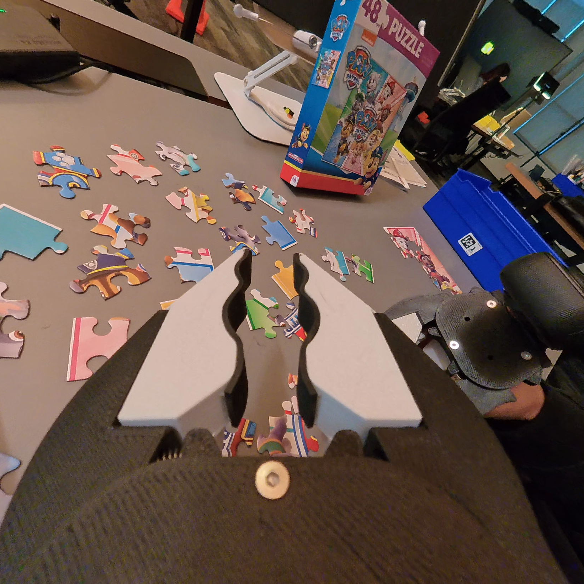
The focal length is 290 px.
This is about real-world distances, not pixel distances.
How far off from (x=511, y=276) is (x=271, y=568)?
172mm

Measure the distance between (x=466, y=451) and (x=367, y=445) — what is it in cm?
1.9

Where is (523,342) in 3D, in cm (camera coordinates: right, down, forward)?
(16.0, 3.4, 21.0)

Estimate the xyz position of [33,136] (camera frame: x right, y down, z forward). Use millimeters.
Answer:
(-221, -134, 229)

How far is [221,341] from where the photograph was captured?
0.083 meters

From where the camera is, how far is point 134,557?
0.137 ft

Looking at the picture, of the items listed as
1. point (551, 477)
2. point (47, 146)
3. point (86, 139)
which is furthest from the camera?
point (551, 477)

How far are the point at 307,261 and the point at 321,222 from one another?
0.985 ft

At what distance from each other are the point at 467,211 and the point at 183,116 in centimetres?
56.7

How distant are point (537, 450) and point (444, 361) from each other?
0.140 metres

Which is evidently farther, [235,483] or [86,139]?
[86,139]

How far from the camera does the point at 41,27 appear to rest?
25.7 cm

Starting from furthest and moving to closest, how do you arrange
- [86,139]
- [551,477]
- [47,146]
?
[551,477], [86,139], [47,146]

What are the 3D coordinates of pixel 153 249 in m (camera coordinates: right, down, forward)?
(-0.120, -0.037, 0.239)

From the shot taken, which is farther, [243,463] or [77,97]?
[77,97]

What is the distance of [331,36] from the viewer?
319 mm

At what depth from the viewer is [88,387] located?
0.069 meters

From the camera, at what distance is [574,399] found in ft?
0.888

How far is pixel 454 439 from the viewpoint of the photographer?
0.207 ft

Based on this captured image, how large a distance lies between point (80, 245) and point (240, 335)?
14.1 centimetres

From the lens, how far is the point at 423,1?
0.403 meters

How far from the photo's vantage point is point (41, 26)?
0.258 m
